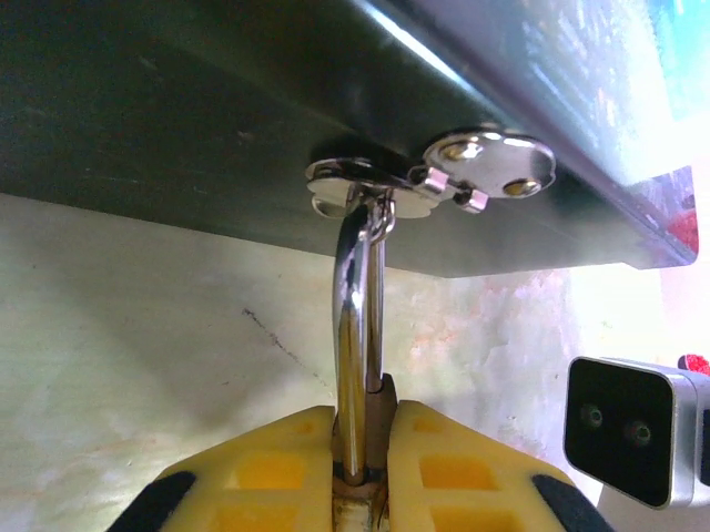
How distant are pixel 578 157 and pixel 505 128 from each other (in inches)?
0.76

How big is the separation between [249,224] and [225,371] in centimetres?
4.0

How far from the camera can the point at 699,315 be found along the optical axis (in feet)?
1.789

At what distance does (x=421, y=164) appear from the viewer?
0.063 m

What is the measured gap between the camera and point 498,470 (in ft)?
0.219

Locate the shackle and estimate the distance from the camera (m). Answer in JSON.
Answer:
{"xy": [359, 323], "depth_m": 0.066}

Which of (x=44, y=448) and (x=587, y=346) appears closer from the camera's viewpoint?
(x=44, y=448)

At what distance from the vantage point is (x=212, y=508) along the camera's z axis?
58 mm

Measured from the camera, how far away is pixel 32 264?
0.280 feet

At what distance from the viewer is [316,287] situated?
0.451 feet

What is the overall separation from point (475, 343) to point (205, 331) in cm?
13.4

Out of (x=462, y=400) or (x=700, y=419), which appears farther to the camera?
(x=462, y=400)

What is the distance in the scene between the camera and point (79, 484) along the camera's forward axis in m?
0.088

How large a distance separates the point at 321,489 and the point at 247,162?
0.163 feet

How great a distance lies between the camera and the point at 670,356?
0.562 meters

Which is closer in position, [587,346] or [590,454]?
[590,454]

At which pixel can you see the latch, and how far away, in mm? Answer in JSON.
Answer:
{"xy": [426, 184], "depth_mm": 61}

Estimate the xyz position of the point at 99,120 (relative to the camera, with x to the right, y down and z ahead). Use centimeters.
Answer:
(-3.2, -1.8, 5.5)

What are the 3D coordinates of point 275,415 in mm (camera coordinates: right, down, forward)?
(-22, 42, 122)
